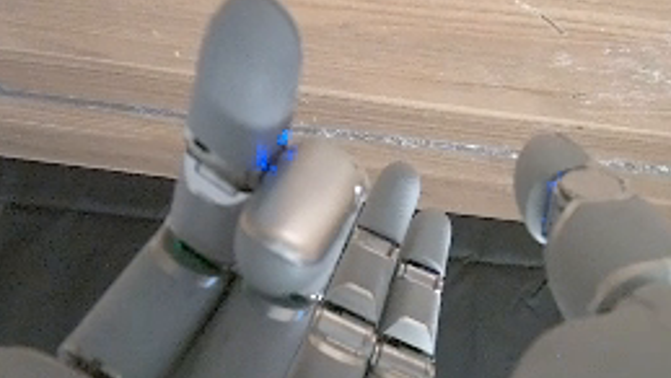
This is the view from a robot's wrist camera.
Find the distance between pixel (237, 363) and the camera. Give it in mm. 91 millimetres
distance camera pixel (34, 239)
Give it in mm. 738 millimetres
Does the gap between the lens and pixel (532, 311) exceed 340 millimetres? Yes
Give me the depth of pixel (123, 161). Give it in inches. 26.0 inches
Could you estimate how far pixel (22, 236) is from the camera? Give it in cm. 74.0 centimetres
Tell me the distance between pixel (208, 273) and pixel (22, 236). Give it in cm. 74.0 centimetres
